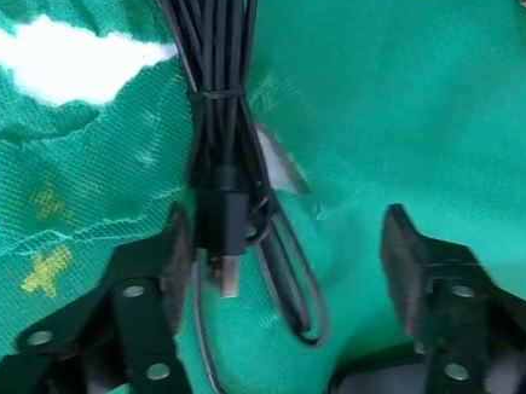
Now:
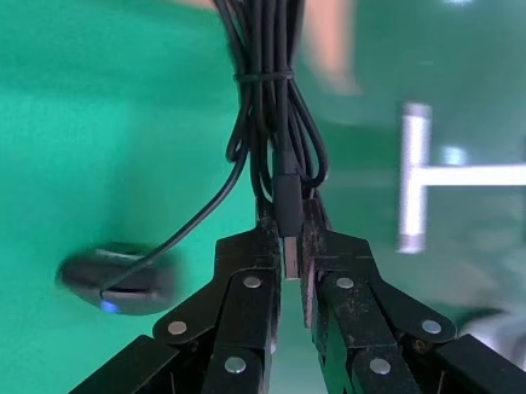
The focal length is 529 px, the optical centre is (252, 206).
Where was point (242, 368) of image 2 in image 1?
on the gripper
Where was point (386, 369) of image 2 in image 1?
on the gripper
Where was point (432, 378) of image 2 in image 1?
on the gripper
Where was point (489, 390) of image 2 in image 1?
on the gripper
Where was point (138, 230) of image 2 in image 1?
out of view
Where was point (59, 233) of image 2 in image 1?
out of view
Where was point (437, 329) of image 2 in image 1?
on the gripper
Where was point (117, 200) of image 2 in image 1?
out of view
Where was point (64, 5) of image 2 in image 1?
out of view
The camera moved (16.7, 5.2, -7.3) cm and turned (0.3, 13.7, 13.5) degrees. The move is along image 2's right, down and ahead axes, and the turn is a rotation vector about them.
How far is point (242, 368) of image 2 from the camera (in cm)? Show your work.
In image 1: it moves with the camera, so can't triangulate
Estimated depth: about 8.8 cm
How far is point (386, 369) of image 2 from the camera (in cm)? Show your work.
In image 1: it moves with the camera, so can't triangulate
Estimated depth: about 8.8 cm
